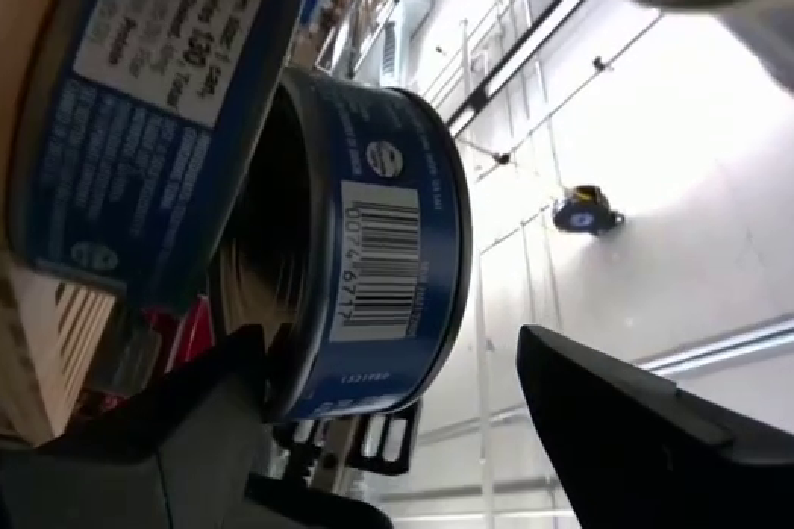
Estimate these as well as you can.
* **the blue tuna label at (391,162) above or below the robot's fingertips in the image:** above
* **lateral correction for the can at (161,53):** left
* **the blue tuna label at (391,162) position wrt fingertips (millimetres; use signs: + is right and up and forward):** -1, +39, +10
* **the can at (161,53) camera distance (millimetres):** 81
